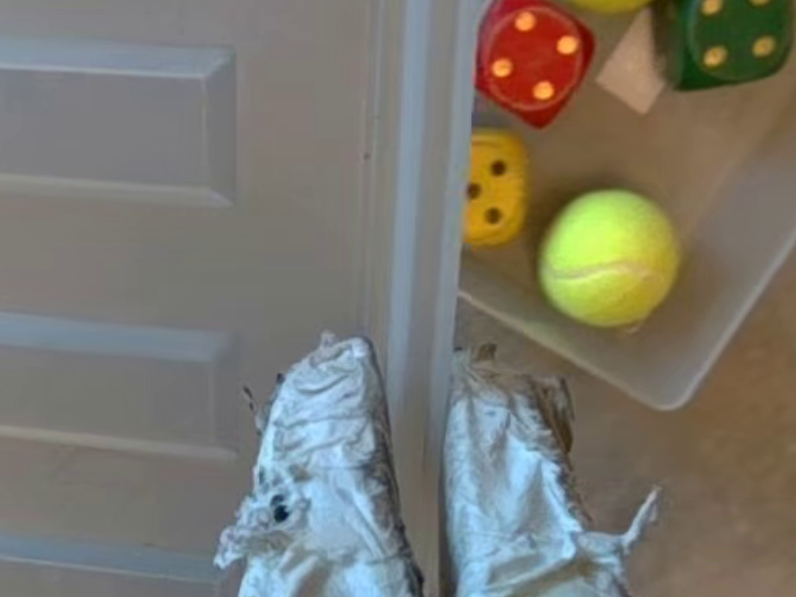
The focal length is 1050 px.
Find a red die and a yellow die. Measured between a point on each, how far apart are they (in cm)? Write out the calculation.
Red die: at (535, 49), depth ≈ 46.3 cm
Yellow die: at (491, 216), depth ≈ 49.5 cm
Difference across the image ≈ 6.9 cm
Depth difference = 49.5 - 46.3 = 3.2 cm
Distance = √(difference across the image² + depth difference²) = √(6.9² + 3.2²) = 7.6 cm
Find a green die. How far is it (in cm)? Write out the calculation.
Pixel: (731, 4)
Opposite edges: (668, 34), (793, 16)
Apparent size = √((793 - 668)² + (34 - 16)²) = 126 px
Real size ≈ 5.5 cm
Distance = focal length × real size / apparent size = 1050 × 5.5 / 126 = 45.8 cm
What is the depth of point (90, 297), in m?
0.226
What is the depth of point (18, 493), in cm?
25.1
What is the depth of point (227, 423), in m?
0.233
